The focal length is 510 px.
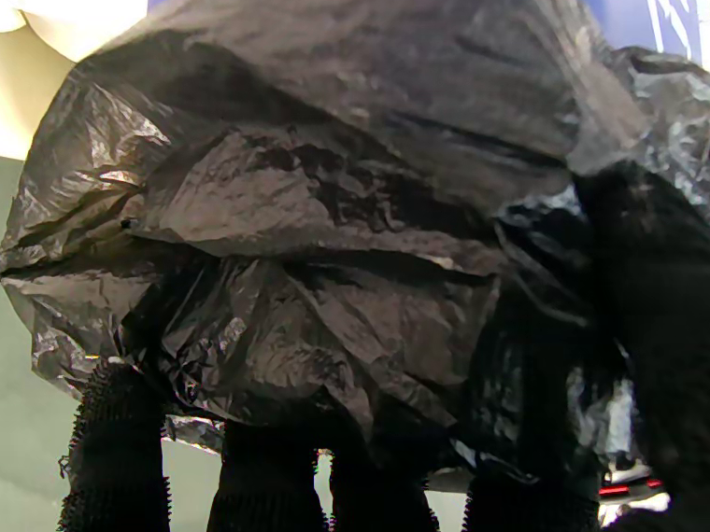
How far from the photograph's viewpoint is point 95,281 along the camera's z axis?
10.4cm

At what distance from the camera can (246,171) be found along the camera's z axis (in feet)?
0.274

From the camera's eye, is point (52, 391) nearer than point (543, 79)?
No

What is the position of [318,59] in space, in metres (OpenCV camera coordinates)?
(-0.005, -0.031, 0.077)

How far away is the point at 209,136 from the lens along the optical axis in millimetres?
86

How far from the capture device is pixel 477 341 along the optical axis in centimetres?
7.6

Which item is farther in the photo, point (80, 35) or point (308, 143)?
point (80, 35)

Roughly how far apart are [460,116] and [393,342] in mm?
35

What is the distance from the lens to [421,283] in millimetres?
79

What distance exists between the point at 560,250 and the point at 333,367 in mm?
40

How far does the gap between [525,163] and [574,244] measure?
1.5cm

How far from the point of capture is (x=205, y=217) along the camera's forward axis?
86 mm

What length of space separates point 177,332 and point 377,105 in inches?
2.26

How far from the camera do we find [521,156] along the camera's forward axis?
74 mm

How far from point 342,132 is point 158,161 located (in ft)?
0.115

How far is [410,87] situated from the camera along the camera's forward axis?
7.5 centimetres

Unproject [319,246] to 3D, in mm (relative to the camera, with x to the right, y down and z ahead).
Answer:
(-6, -3, 80)

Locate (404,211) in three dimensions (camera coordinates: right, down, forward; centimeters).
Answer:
(0.7, -0.8, 7.7)

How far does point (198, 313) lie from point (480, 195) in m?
0.056

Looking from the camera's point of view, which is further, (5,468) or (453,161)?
(5,468)

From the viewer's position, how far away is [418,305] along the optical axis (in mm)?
79
